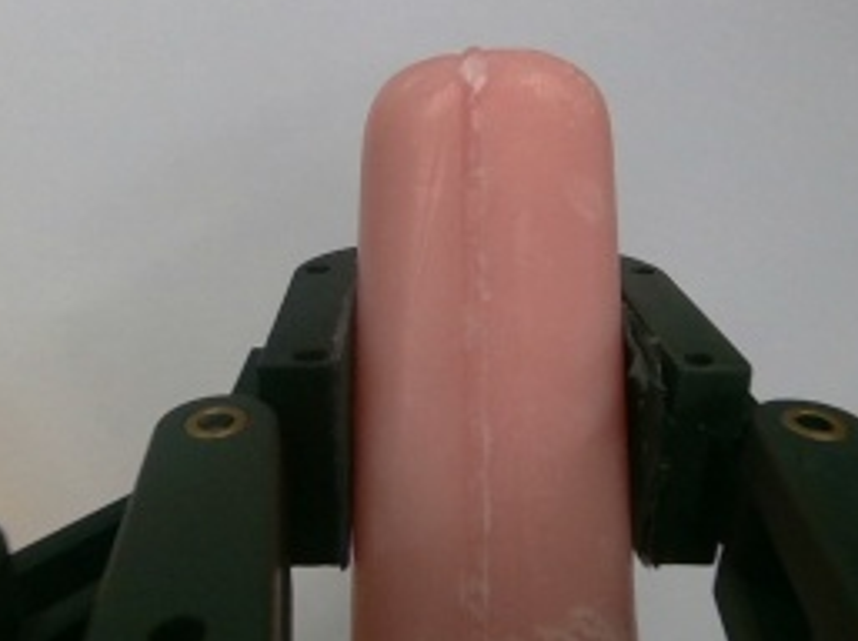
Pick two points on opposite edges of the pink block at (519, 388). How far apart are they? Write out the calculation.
Actual size: about 3.1 cm
Edges: (358, 388), (622, 388)
Apparent size = 622 - 358 = 264 px
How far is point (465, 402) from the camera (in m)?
0.079
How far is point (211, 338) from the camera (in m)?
0.226
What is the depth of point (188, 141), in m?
0.255
